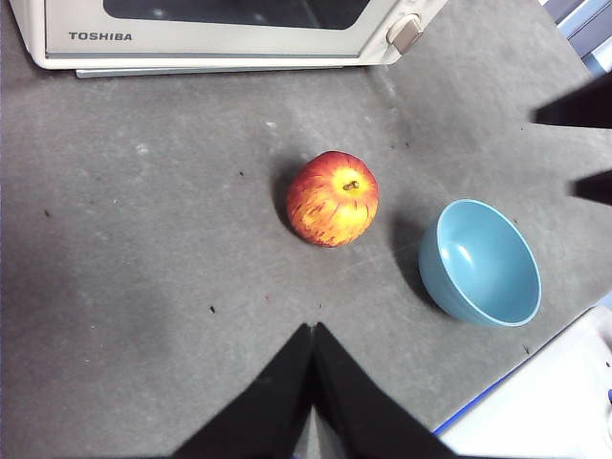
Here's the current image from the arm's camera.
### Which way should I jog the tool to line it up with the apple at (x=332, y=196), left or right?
right

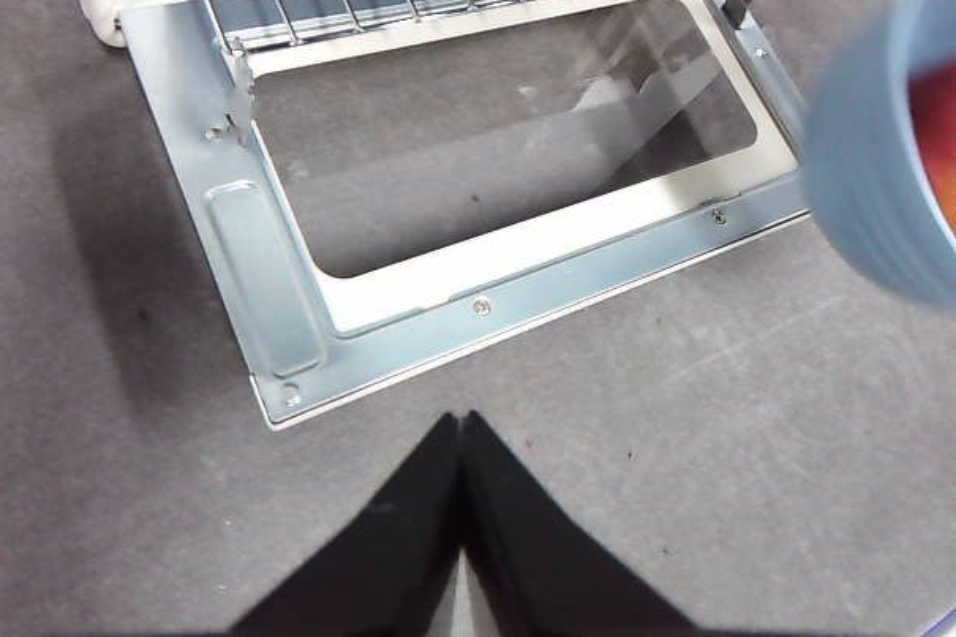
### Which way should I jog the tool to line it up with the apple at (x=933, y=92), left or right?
right

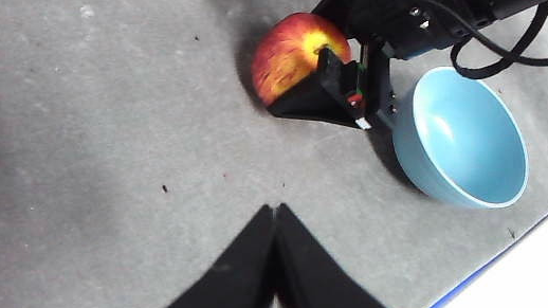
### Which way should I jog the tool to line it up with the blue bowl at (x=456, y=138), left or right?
right

